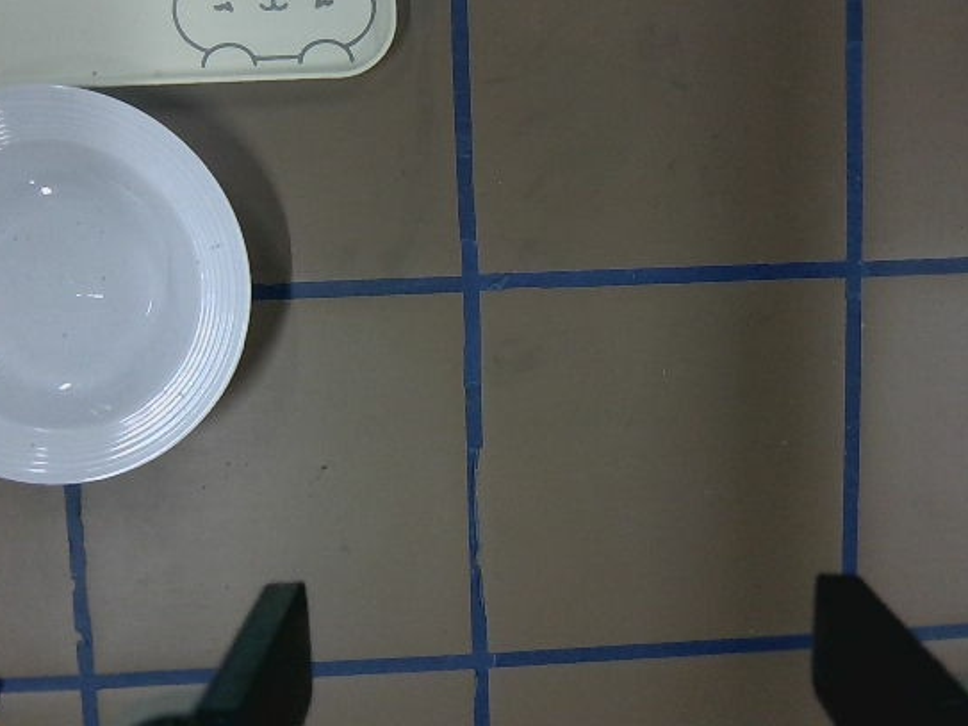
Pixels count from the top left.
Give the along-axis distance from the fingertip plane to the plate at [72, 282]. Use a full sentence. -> The gripper's remaining advance to be level with the plate at [72, 282] is 33.1 cm.
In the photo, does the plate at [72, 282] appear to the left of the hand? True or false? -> True
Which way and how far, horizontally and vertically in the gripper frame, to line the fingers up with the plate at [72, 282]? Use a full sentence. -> To center the plate at [72, 282] on the tool axis, the gripper moves 26.1 cm to the left and 3.0 cm up.
